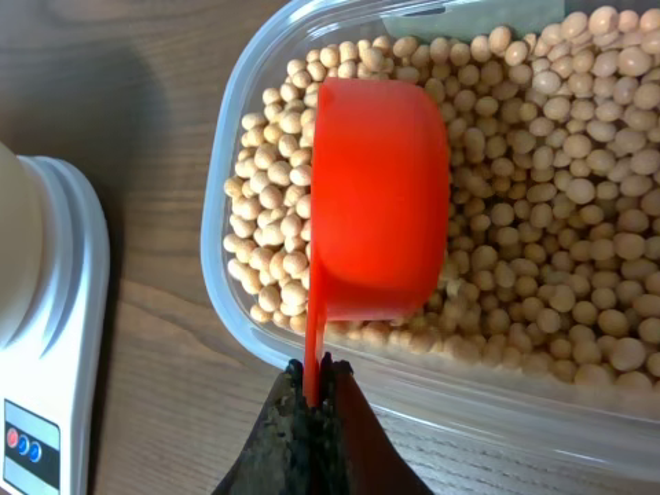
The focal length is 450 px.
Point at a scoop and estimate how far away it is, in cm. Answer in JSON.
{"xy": [380, 173], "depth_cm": 8.9}
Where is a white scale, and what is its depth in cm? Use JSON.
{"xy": [22, 396], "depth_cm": 27.8}
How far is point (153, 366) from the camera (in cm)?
25.2
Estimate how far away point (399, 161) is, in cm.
8.9
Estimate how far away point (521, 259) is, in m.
0.119
